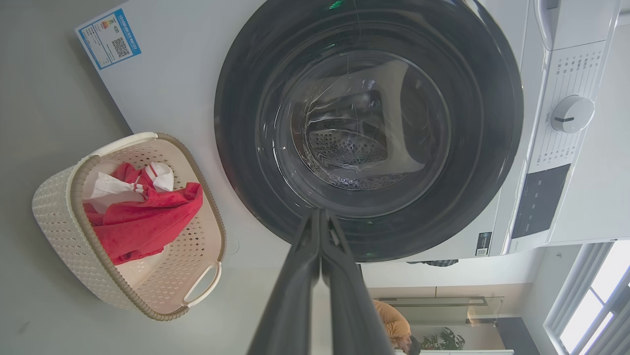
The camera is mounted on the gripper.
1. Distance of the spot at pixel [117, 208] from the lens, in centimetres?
29.9 centimetres
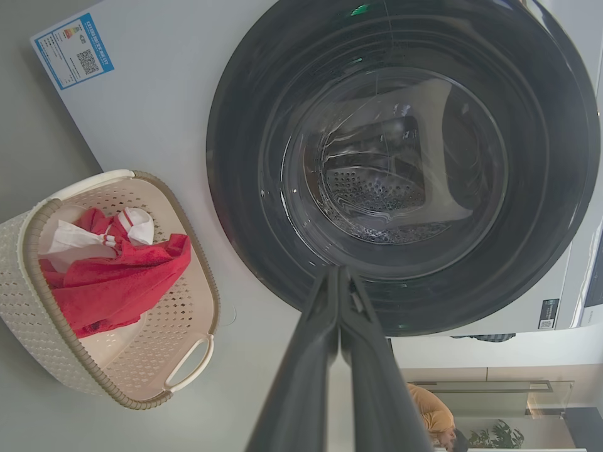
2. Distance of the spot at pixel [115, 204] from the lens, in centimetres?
35.6 centimetres
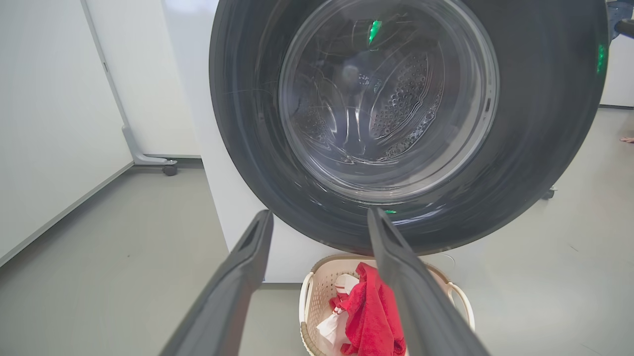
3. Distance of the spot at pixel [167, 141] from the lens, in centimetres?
98.7 centimetres
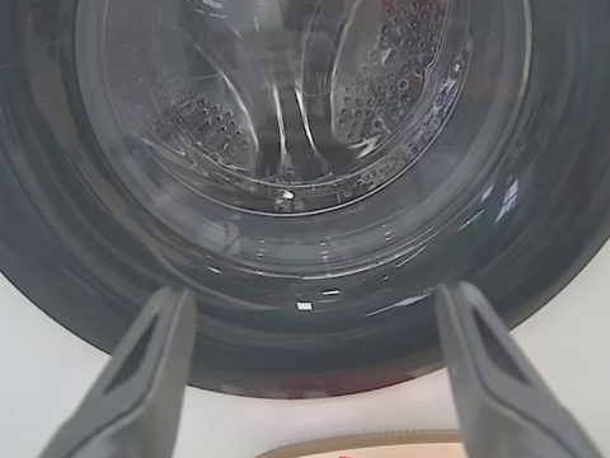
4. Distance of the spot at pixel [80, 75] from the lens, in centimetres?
37.2 centimetres
